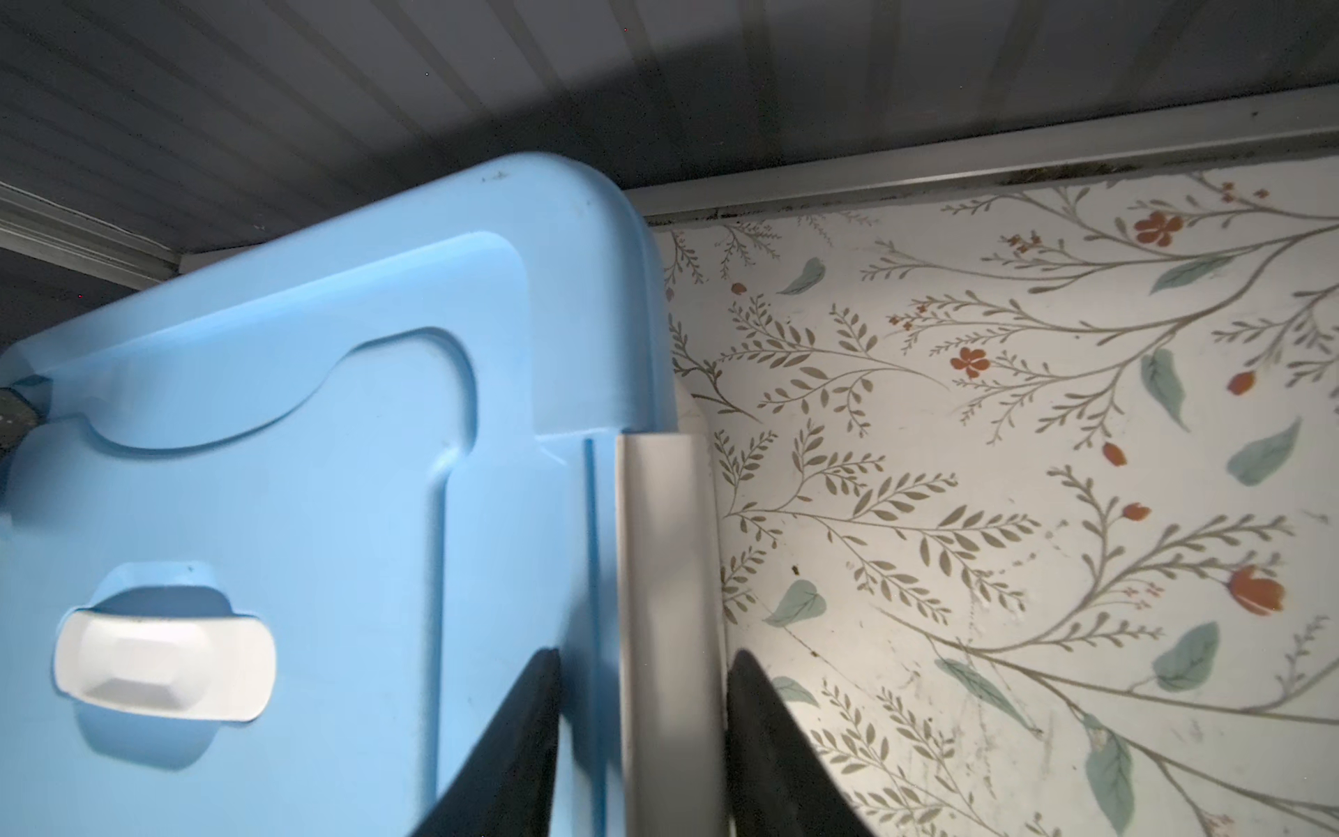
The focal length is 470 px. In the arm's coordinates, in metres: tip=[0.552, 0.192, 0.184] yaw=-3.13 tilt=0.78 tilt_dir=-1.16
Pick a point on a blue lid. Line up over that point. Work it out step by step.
Blue lid: pixel (318, 451)
Going straight down, the gripper lands at: (640, 676)
Error right in the picture: about -0.092 m
Error up in the picture: about 0.048 m
Picture right, in the arm's axes = (cos(yaw), sin(yaw)) = (cos(-3.13), sin(-3.13)) = (-1.000, -0.012)
Picture up, in the arm's axes = (-sin(yaw), cos(yaw)) = (0.012, -1.000)
Move = error right * picture right + error up * picture up = -0.092 * (-1.000, -0.012) + 0.048 * (0.012, -1.000) = (0.093, -0.047) m
Target = tip + move = (0.552, 0.192) + (0.093, -0.047) = (0.645, 0.145) m
Length of the move = sqrt(0.093^2 + (-0.047)^2) = 0.104 m
Lined up already (within 0.02 m)? 0.104 >= 0.02, so no
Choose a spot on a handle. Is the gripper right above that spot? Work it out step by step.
Handle: pixel (192, 669)
Going straight down, the gripper lands at: (640, 676)
Error right in the picture: about -0.135 m
Error up in the picture: about -0.008 m
Picture right, in the arm's axes = (cos(yaw), sin(yaw)) = (cos(-3.13), sin(-3.13)) = (-1.000, -0.012)
Picture up, in the arm's axes = (-sin(yaw), cos(yaw)) = (0.012, -1.000)
Move = error right * picture right + error up * picture up = -0.135 * (-1.000, -0.012) + (-0.008) * (0.012, -1.000) = (0.135, 0.010) m
Target = tip + move = (0.552, 0.192) + (0.135, 0.010) = (0.687, 0.202) m
Length of the move = sqrt(0.135^2 + 0.010^2) = 0.135 m
Lined up (within 0.02 m)? 0.135 >= 0.02, so no
